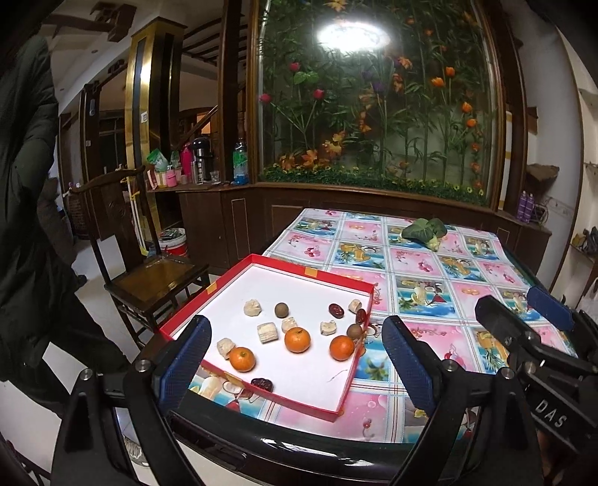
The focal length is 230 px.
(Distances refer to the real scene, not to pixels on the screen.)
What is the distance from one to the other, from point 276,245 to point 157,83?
211.1cm

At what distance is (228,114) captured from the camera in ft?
4.762

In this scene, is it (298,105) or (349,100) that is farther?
(298,105)

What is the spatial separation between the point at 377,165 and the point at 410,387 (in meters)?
1.551

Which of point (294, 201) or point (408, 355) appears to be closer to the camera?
point (408, 355)

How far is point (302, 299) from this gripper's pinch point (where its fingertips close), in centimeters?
27.3

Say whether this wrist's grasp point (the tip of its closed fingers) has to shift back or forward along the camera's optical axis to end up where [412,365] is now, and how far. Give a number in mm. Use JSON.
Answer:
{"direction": "back", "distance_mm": 55}

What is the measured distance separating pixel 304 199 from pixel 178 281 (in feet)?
3.172

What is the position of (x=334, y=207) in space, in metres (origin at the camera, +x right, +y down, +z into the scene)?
(0.251, -0.305, 1.495)

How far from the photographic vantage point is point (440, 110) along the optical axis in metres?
1.090

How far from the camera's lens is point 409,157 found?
131.3 centimetres

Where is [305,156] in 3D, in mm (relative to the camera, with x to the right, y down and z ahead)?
(59, -652, 1452)

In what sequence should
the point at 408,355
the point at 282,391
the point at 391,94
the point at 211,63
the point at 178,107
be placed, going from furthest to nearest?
the point at 211,63
the point at 178,107
the point at 391,94
the point at 282,391
the point at 408,355

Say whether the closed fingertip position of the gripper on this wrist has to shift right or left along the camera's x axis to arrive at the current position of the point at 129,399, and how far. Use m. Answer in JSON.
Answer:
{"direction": "left", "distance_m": 0.054}

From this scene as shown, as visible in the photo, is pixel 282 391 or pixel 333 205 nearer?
pixel 282 391

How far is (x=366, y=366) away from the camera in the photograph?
27.7cm

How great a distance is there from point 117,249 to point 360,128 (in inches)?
115.83

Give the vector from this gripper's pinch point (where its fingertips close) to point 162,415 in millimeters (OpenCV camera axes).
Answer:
(-42, 16, -80)

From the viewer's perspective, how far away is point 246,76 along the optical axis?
123.9cm

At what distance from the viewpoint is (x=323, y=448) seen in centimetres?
17.0

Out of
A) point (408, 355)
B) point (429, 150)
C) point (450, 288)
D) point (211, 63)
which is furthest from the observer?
point (211, 63)

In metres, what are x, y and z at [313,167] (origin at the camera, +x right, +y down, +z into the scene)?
(0.110, -0.576, 1.478)

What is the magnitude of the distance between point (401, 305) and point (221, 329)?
316 mm

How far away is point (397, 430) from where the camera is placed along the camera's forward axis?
0.601 ft

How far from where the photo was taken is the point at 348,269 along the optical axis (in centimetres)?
50.6

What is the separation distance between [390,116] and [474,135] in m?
0.647

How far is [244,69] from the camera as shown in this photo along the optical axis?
1.250m
